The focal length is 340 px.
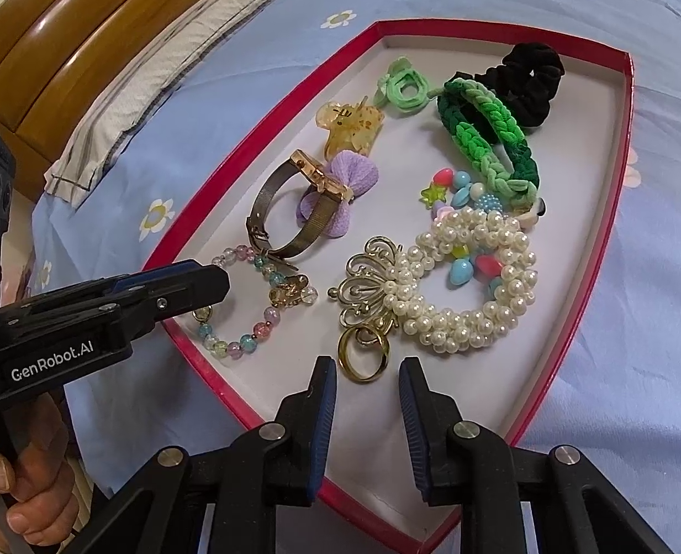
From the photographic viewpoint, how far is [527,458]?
2.62 inches

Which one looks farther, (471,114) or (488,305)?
(471,114)

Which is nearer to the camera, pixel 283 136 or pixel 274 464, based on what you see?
pixel 274 464

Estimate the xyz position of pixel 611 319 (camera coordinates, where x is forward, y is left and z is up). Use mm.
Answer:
(104, -109, -17)

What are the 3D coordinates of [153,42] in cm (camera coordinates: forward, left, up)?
(59.5, 47.3, 57.1)

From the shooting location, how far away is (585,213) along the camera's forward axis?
0.126 metres

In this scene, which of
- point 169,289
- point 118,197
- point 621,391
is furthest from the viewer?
point 118,197

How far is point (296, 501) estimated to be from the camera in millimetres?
66

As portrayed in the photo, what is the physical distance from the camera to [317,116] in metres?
0.189

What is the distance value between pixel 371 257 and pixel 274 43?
37.2cm

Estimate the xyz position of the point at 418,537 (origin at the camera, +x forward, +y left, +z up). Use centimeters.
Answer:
(9.6, -2.7, -9.6)

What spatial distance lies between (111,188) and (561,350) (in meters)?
0.491

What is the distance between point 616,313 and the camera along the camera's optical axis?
0.342 feet

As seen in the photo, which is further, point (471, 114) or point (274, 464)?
point (471, 114)

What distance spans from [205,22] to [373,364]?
2.140ft

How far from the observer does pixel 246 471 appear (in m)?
0.064

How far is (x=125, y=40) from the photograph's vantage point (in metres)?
0.608

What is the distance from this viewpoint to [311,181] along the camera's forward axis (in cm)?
15.7

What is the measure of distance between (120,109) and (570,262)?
61.4cm

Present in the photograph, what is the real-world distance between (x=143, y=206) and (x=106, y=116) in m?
0.305

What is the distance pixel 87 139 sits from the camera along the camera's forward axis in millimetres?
425

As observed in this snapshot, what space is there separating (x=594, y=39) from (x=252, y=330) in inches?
13.05

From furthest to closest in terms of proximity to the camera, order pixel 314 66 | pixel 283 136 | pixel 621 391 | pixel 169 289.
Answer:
pixel 314 66
pixel 283 136
pixel 169 289
pixel 621 391
